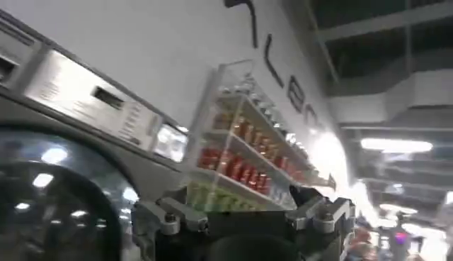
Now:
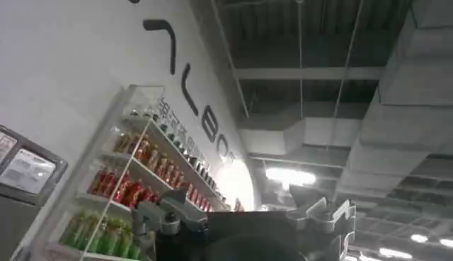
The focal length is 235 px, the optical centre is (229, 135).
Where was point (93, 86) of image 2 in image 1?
[189, 71]
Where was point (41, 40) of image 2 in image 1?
[147, 36]
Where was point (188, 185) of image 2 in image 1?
[282, 158]
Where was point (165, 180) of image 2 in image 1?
[261, 154]
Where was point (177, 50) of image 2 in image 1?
[257, 22]
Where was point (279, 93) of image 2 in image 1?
[375, 49]
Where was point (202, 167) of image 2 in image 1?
[293, 140]
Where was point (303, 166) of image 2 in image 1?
[412, 133]
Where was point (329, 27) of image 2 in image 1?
out of view
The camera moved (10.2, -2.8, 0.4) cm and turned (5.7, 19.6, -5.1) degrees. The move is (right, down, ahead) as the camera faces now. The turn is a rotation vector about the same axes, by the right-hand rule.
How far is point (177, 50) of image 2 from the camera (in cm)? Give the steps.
In image 1: (257, 22)
Lens distortion: small
With the camera's turn undone = (257, 22) rotated by (-5.7, -19.6, 5.1) degrees = (185, 48)
Disparity in x = 185 - 177 = 8 px, too small to triangulate
Estimated depth: about 266.4 cm
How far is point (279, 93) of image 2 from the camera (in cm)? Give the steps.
In image 1: (375, 49)
Lens distortion: small
With the camera's turn undone = (375, 49) rotated by (-5.7, -19.6, 5.1) degrees = (283, 92)
Disparity in x = 283 - 279 = 4 px, too small to triangulate
Estimated depth: about 504.2 cm
